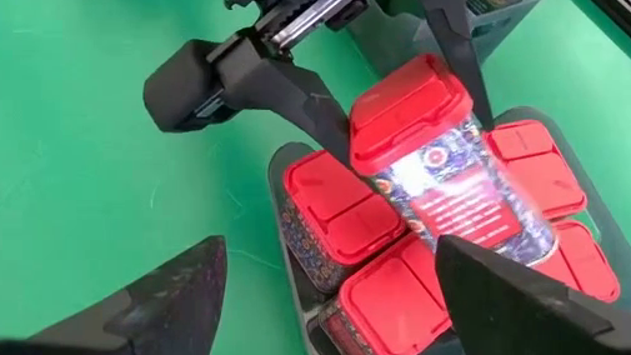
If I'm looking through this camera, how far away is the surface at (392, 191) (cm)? 15.9 cm
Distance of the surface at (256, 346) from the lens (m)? 0.261 m
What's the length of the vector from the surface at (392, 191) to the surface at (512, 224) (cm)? 4.8 cm
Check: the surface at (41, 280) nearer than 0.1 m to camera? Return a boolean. false
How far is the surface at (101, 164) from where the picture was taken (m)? 0.306 m
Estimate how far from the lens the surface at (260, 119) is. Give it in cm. 34.3 cm
